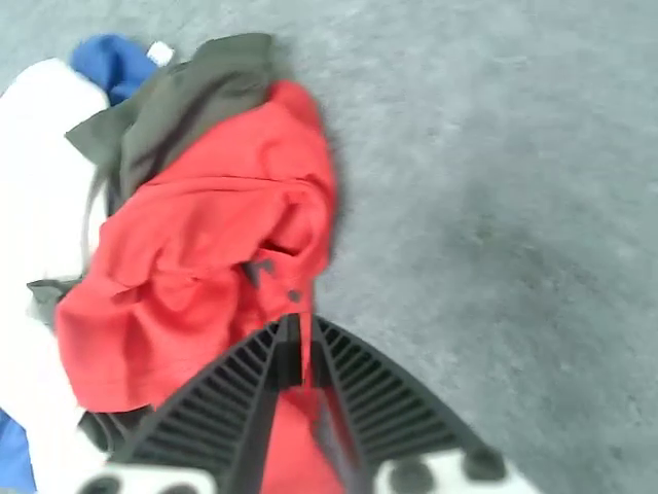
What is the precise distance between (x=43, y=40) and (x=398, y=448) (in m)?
0.453

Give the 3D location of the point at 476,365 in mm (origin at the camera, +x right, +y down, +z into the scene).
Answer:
(93, 74, 291)

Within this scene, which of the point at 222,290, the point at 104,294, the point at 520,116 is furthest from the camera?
the point at 520,116

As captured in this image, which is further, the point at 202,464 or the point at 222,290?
the point at 222,290

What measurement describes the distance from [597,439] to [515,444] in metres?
0.047

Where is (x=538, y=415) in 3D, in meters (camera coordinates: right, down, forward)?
(0.127, 0.100, 0.280)

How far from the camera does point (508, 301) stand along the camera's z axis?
0.296 meters

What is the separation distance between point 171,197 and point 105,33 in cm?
21.4

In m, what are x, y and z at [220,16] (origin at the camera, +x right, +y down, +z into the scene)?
(-0.086, -0.186, 0.375)

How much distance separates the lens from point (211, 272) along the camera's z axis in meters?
0.253

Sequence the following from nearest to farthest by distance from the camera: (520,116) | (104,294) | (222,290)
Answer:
1. (104,294)
2. (222,290)
3. (520,116)

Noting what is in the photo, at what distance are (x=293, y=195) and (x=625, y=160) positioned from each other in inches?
8.63

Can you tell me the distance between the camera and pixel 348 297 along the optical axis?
31.0cm

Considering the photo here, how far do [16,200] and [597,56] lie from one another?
0.410 m

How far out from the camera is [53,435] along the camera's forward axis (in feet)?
0.866

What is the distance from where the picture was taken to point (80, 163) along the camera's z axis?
31.9 cm

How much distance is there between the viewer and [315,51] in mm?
355

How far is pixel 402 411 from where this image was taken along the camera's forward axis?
9.1cm

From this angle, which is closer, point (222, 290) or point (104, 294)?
point (104, 294)

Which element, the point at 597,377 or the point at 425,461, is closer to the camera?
the point at 425,461

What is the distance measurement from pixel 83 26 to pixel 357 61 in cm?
23.6

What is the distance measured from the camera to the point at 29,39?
1.297ft

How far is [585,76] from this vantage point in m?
0.322
